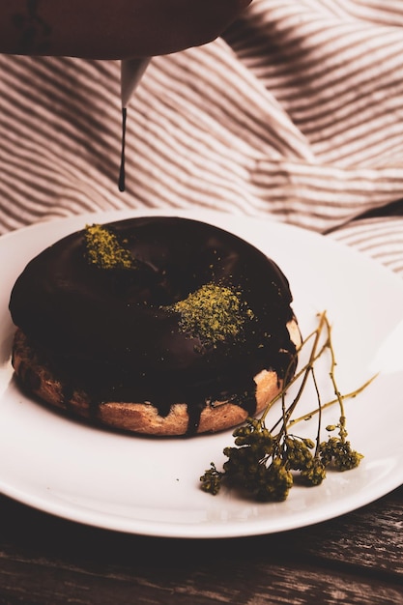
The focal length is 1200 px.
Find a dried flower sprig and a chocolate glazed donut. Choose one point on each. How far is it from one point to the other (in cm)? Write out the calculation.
Dried flower sprig: pixel (283, 448), depth ≈ 36.5 cm
Chocolate glazed donut: pixel (155, 327), depth ≈ 39.0 cm
Difference across the image ≈ 5.4 cm
Depth difference = 39.0 - 36.5 = 2.5 cm
Total distance = sqrt(difference across the image^2 + depth difference^2) = sqrt(5.4^2 + 2.5^2) = 6.0 cm
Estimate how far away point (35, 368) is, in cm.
40.4
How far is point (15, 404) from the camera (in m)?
0.404
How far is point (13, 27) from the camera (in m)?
0.356
